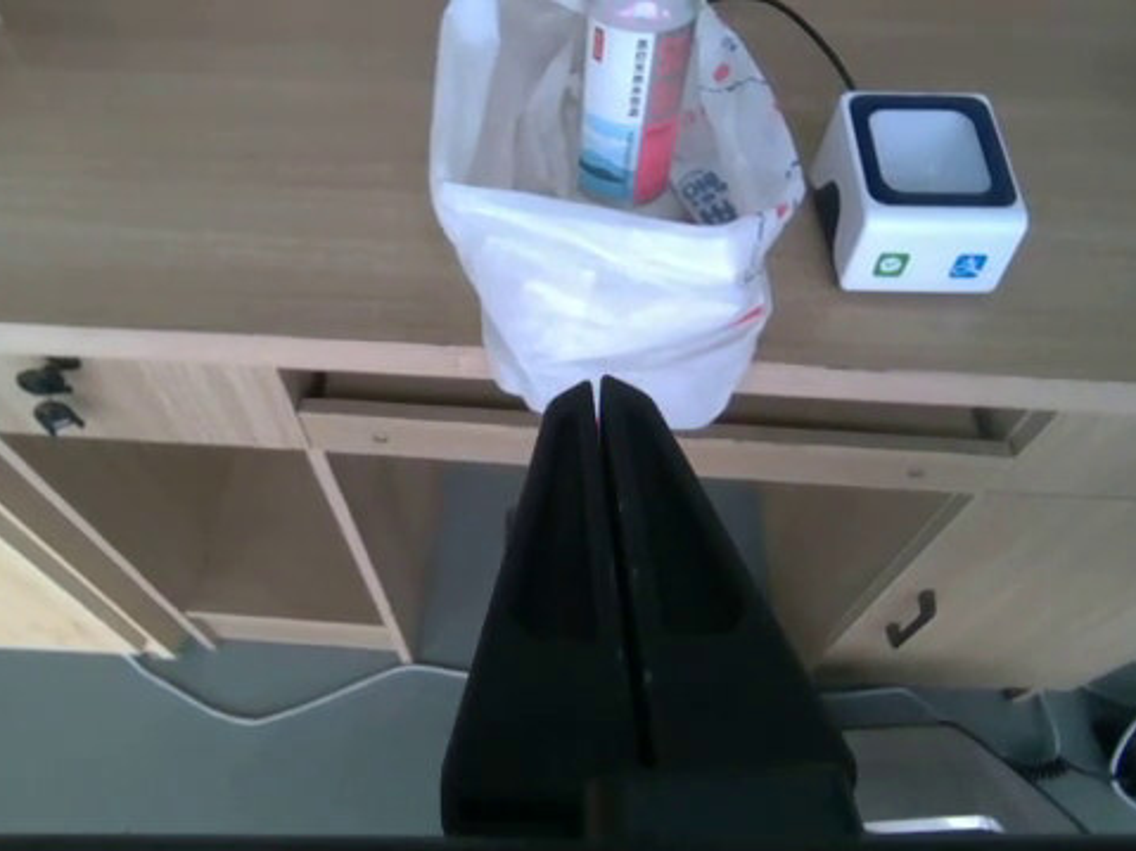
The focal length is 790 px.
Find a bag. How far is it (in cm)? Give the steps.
Location: (627, 295)
Endpoints: (434, 203), (782, 223)
Span in the image = √((782 - 434)² + (223 - 203)²) = 349 px
Physical span ≈ 17.2 cm
Distance from the camera = focal length × physical span / span in the image = 790 × 17.2 / 349 = 38.9 cm
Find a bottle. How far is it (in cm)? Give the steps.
Location: (639, 46)
Endpoints: (583, 97), (678, 105)
Span in the image = √((678 - 583)² + (105 - 97)²) = 95 px
Physical span ≈ 5.0 cm
Distance from the camera = focal length × physical span / span in the image = 790 × 5.0 / 95 = 41.6 cm
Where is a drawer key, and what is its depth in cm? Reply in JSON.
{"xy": [907, 631], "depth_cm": 75.8}
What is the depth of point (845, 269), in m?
0.470
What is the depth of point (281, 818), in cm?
98.0
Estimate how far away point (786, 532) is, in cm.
103.6
